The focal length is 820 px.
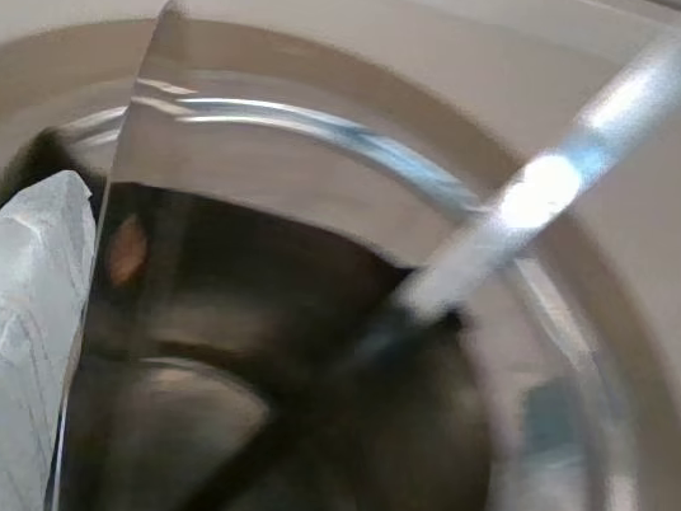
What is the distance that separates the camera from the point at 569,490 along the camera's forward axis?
0.28 meters

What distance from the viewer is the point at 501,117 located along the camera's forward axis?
1.112 feet

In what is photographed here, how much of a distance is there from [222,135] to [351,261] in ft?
0.20

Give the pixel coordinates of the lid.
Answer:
[139, 201]

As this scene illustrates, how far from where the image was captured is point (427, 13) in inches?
13.85

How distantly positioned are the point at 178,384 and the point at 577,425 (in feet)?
0.46

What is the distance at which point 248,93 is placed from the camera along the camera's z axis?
28.6 centimetres

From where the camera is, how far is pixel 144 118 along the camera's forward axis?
0.27 metres

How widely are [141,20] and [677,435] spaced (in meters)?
0.25

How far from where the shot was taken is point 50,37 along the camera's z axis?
27.6 centimetres

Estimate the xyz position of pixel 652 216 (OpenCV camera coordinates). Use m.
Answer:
(0.137, -0.017, 0.354)

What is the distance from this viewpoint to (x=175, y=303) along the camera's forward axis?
0.26 meters

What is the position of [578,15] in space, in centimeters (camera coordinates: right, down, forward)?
(10.7, -10.8, 36.3)

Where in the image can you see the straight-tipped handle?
(596, 130)

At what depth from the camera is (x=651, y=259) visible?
34.3 cm

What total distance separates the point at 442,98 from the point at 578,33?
0.09 m
